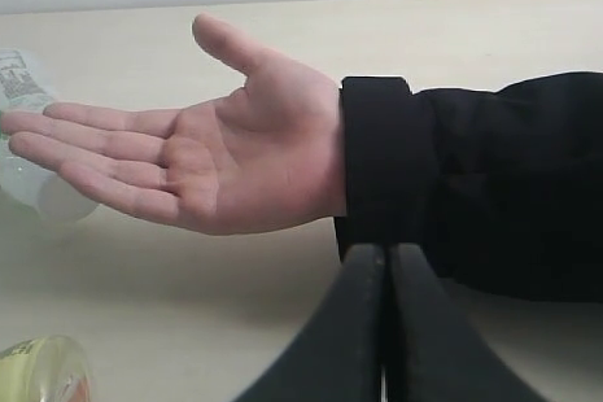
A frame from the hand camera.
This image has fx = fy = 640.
Horizontal alignment with the white-green bottle @ (3, 87) requires moving which way, left or right?
left

distance from fingertips to the palm @ (192, 153), in millimeters? Leave out the unit.
207

how much further forward from fingertips to the white-green bottle @ (3, 87)
Use millimeters. Leave out the unit.
311

